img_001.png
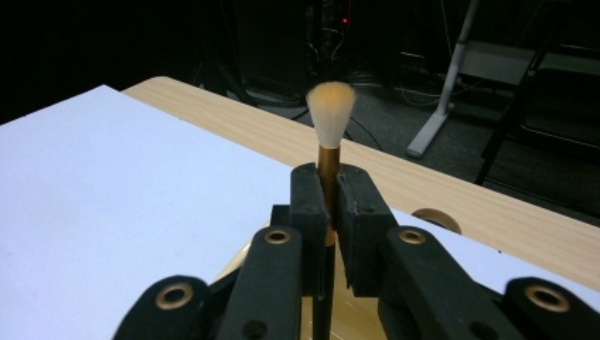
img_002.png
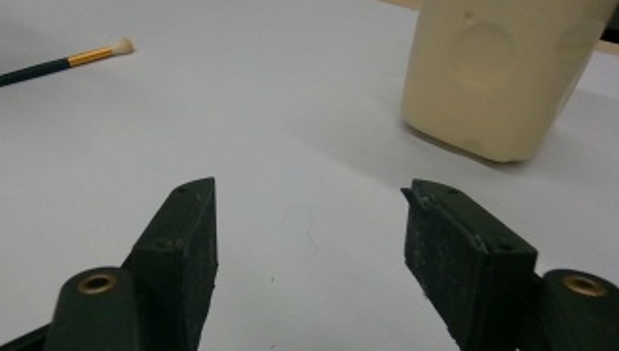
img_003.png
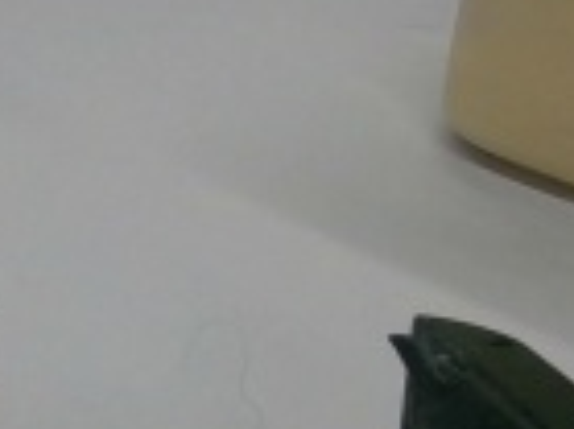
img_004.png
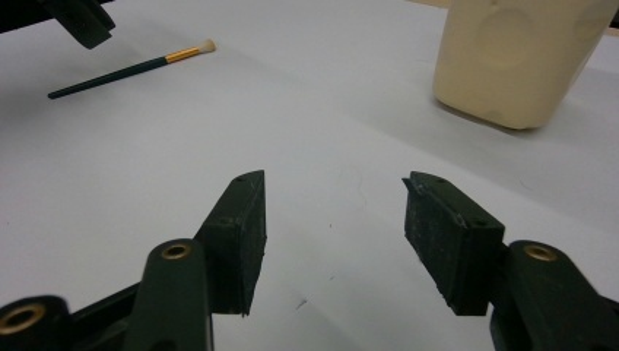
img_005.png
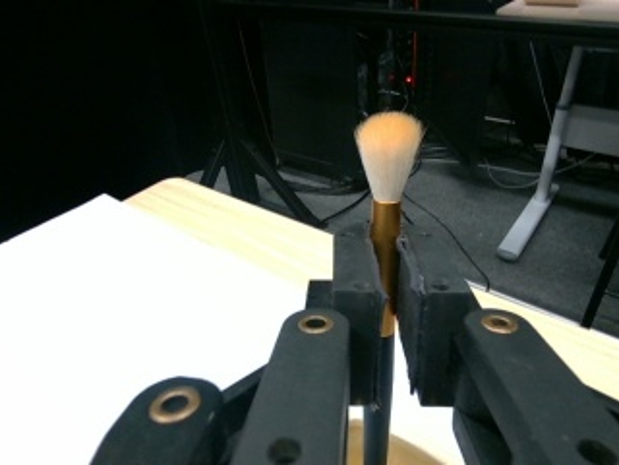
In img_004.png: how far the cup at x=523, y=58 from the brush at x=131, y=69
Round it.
The distance of the cup at x=523, y=58 from the brush at x=131, y=69 is about 0.3m.
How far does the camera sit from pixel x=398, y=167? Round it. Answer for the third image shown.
From where the picture was taken, pixel x=398, y=167 is about 0.3m away.
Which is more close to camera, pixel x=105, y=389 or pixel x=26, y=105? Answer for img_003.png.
Between pixel x=105, y=389 and pixel x=26, y=105, the lens is nearest to pixel x=105, y=389.
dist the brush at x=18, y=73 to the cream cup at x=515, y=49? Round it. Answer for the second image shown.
As the crow flies, the brush at x=18, y=73 to the cream cup at x=515, y=49 is 0.3m.
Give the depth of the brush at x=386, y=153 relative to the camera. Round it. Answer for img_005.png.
From where the picture was taken, the brush at x=386, y=153 is about 0.1m away.
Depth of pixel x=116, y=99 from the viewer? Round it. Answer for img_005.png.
The camera is separated from pixel x=116, y=99 by 1.4m.
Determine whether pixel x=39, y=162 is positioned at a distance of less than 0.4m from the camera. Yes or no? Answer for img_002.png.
yes
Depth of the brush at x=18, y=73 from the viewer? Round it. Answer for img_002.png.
The z-distance from the camera to the brush at x=18, y=73 is 0.3m.
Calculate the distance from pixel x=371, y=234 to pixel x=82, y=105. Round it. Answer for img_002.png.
A straight line from pixel x=371, y=234 to pixel x=82, y=105 would be 0.2m long.
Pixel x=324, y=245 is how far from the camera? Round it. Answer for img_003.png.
From where the picture was taken, pixel x=324, y=245 is about 0.2m away.
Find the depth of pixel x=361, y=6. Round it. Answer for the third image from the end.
Relative to the camera, pixel x=361, y=6 sits at a depth of 0.3m.
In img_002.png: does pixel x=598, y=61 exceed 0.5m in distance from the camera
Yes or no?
no
